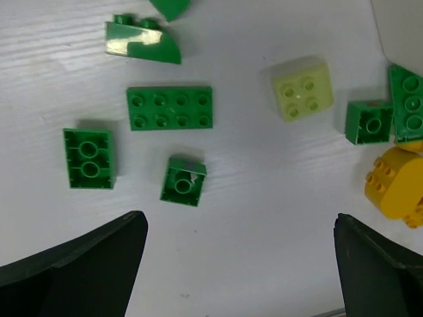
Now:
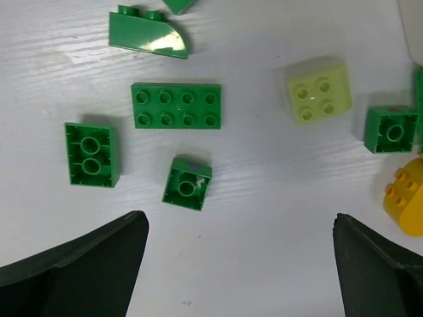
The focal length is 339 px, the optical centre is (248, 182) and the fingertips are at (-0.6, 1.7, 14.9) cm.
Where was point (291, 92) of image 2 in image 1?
[279, 91]
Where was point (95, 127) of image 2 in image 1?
[93, 132]
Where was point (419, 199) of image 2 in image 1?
[397, 185]
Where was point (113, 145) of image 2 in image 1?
[111, 148]
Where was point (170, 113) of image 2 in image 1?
[165, 115]
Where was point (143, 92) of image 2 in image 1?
[138, 96]
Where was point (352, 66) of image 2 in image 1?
[332, 65]
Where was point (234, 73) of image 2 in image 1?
[224, 75]
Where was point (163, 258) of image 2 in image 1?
[162, 253]
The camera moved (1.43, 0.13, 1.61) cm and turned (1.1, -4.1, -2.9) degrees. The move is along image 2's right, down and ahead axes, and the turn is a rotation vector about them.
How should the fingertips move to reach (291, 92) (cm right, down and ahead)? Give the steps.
In image 1: (279, 91)
Lens distortion: small
Without the rotation = (279, 91) rotated by (-1.1, 4.1, 2.9) degrees = (308, 99)
Parallax in x = 308 − 291 = 17 px
Pixels from centre = 308 − 248 = 60 px
Depth = (focal length × move right − pixels from centre × move ahead) ÷ parallax = (339 × 1.43 − 60 × 1.61) ÷ 17 = (484.77 − 96.6) ÷ 17 = 388.17 ÷ 17 = 22.8 cm
Right of the camera = (x − centre x) × depth ÷ focal length = (291 − 248) × 22.8 ÷ 339 = 2.9 cm
Down from the camera = (y − centre y) × depth ÷ focal length = (92 − 182) × 22.8 ÷ 339 = -6.1 cm
Offset = (right, down, depth) − fingertips = (2.9, -6.1, 22.8) − (-0.6, 1.7, 14.9) = (3.5, -7.8, 7.9) cm
Between the fingers? no
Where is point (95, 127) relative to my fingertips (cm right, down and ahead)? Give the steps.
In image 1: (93, 132)
Lens distortion: small
Without the rotation = (93, 132) rotated by (-1.1, 4.1, 2.9) degrees = (124, 133)
Parallax in x = 124 − 95 = 29 px
Pixels from centre = 124 − 248 = -124 px
Depth = (focal length × move right − pixels from centre × move ahead) ÷ parallax = (339 × 1.43 − (-124) × 1.61) ÷ 29 = (484.77 − (-199.64)) ÷ 29 = 684.41 ÷ 29 = 23.6 cm
Right of the camera ≈ -10.8 cm
Down from the camera ≈ -3.9 cm
Offset = (right, down, depth) − fingertips = (-10.8, -3.9, 23.6) − (-0.6, 1.7, 14.9) = (-10.2, -5.6, 8.7) cm
Between the fingers? no
